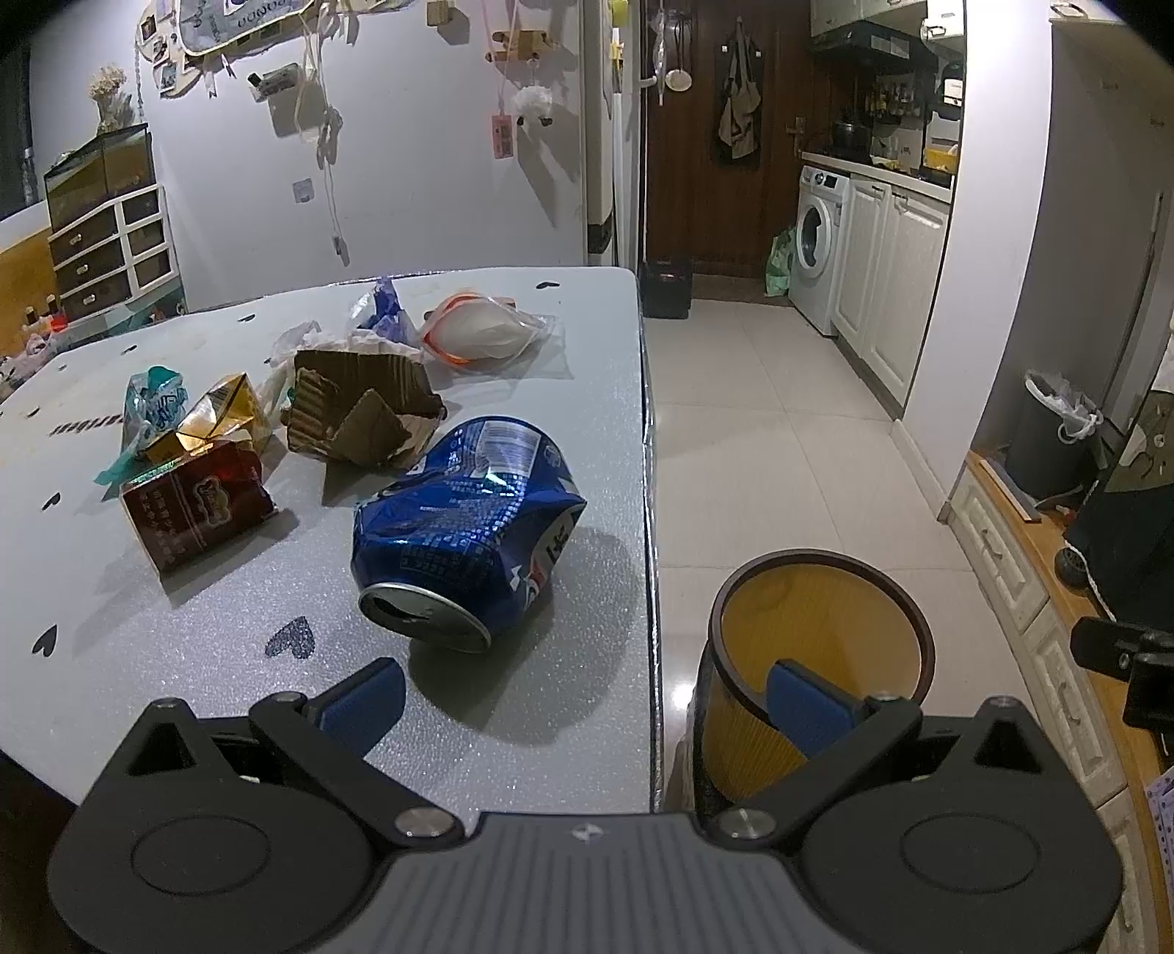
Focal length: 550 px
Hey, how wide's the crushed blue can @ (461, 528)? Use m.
about 0.110 m
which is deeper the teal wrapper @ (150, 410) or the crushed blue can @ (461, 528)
the teal wrapper
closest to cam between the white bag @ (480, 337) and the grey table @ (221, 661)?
the grey table
